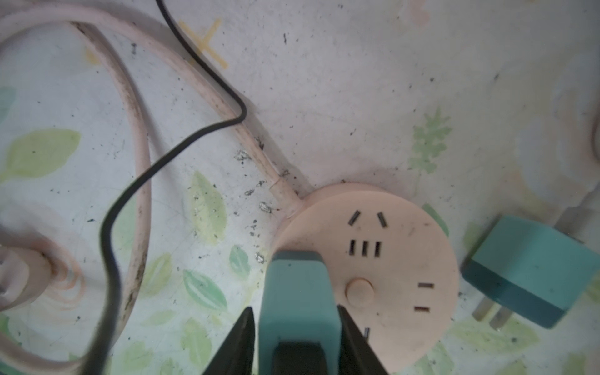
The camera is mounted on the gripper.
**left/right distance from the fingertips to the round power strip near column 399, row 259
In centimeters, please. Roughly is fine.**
right 5 centimeters

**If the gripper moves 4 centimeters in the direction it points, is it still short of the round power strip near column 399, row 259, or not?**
no

